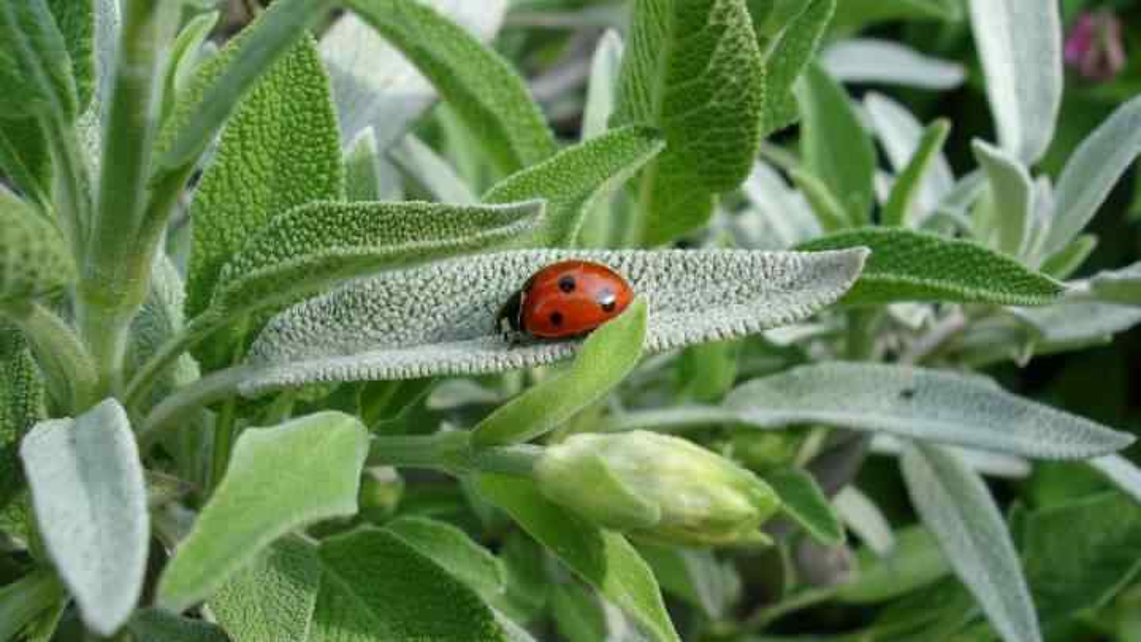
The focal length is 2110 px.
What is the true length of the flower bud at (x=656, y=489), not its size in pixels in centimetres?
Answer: From one end to the other, the flower bud at (x=656, y=489) is roughly 1.4 centimeters.
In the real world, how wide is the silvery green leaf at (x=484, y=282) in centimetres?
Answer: The silvery green leaf at (x=484, y=282) is roughly 0.7 centimeters across.
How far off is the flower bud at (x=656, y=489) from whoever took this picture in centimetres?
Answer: Relative to the camera, the flower bud at (x=656, y=489) sits at a depth of 12.6 centimeters.
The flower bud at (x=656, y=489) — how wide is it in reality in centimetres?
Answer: The width across the flower bud at (x=656, y=489) works out to 0.6 centimeters.
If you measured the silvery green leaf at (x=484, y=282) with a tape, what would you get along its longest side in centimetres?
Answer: In the real world, the longest dimension of the silvery green leaf at (x=484, y=282) is about 3.7 centimeters.
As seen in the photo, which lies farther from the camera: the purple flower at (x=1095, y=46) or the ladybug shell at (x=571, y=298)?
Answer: Of the purple flower at (x=1095, y=46) and the ladybug shell at (x=571, y=298), the one farther from the camera is the purple flower.
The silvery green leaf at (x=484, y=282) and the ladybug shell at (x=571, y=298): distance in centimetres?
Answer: Measured in 3D, the distance from the silvery green leaf at (x=484, y=282) to the ladybug shell at (x=571, y=298) is 0.8 centimeters.
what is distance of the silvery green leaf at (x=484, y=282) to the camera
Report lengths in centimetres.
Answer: The camera sees the silvery green leaf at (x=484, y=282) at a depth of 13.1 centimeters.
